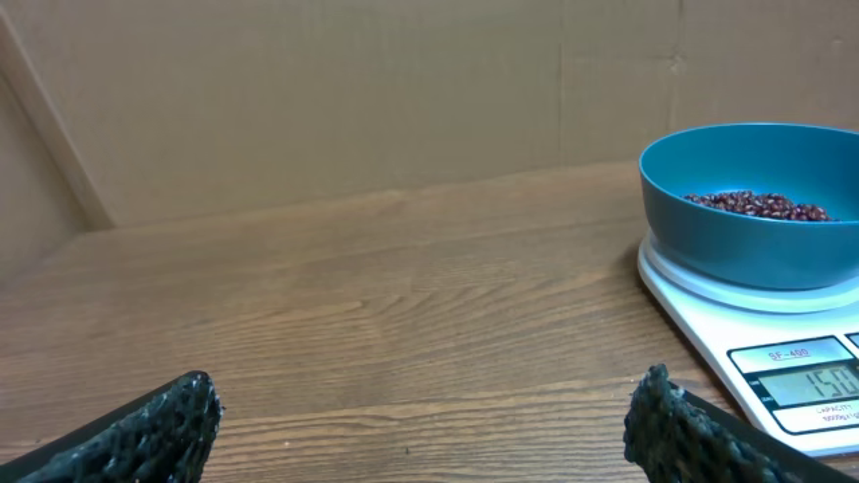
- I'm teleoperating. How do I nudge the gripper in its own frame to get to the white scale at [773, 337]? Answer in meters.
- 0.213 m to the right / 0.099 m down / 0.145 m forward
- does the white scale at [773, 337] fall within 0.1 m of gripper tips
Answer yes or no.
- no
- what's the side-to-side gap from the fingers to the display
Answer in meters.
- 0.216 m to the right
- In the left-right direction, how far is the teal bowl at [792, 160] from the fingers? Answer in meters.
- 0.289 m to the right
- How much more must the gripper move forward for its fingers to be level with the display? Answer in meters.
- approximately 0.112 m
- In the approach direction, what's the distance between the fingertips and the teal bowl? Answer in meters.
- approximately 0.270 m
